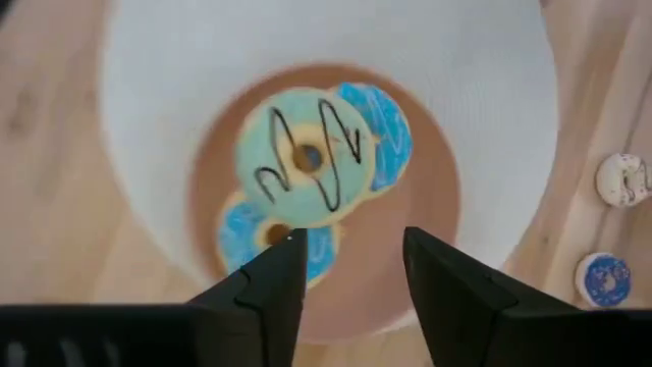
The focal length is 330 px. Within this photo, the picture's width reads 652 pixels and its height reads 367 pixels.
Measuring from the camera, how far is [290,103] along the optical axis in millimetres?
182

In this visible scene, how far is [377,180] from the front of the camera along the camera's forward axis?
22.1 cm

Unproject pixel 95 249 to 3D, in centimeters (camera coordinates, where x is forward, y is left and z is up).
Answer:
(22.3, 15.9, -4.3)

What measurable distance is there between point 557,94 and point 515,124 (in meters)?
0.052

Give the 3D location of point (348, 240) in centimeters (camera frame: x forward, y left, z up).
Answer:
(24.7, -1.5, -4.0)

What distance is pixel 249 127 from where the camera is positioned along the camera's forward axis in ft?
0.590

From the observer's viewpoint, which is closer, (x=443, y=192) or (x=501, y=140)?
(x=443, y=192)

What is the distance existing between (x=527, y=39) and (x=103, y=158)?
1.133ft

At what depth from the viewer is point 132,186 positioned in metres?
0.225

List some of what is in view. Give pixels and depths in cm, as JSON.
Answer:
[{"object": "pink plate", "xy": [379, 253], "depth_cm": 25.1}]

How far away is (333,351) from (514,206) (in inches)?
7.56

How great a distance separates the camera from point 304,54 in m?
0.245

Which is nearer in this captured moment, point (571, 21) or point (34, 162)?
point (34, 162)

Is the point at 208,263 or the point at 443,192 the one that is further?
the point at 443,192

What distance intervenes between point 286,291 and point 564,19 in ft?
1.154

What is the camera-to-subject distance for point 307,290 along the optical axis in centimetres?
21.7

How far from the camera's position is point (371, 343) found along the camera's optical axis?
0.261 meters

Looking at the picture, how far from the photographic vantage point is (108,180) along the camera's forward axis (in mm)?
224
